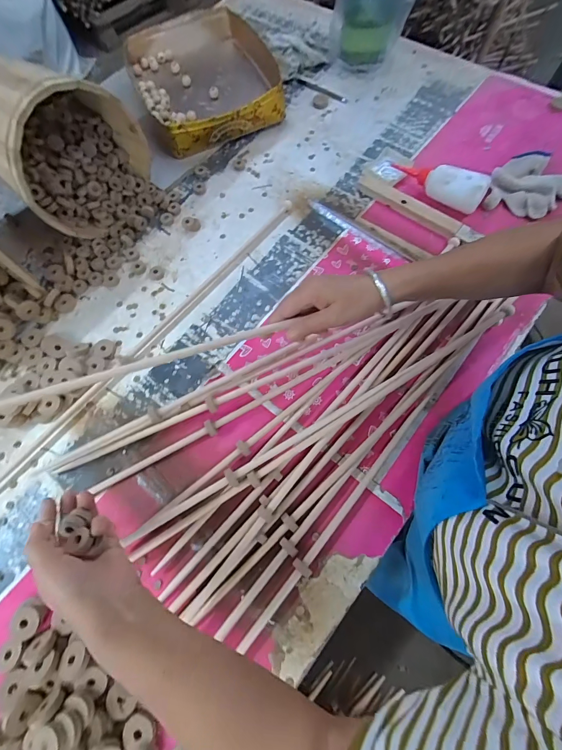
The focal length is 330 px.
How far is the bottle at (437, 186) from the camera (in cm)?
61.2
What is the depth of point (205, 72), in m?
0.716
